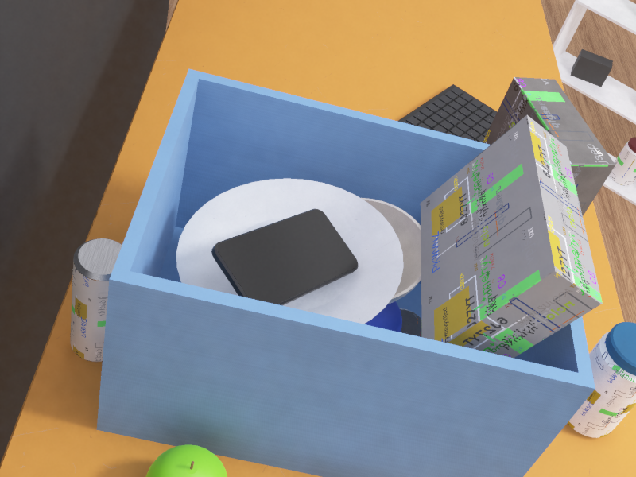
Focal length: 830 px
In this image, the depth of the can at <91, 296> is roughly seven hundred sixty-five millimetres.
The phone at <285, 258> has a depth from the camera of seven hundred forty-nine millimetres.
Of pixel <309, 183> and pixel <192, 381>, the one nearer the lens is pixel <192, 381>.
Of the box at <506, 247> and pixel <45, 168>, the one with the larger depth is pixel <45, 168>.
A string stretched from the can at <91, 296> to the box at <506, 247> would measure three hundred seventy-eight millimetres.
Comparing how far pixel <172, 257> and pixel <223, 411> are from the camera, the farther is pixel <172, 257>.
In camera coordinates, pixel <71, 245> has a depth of one thousand three hundred seventy millimetres.
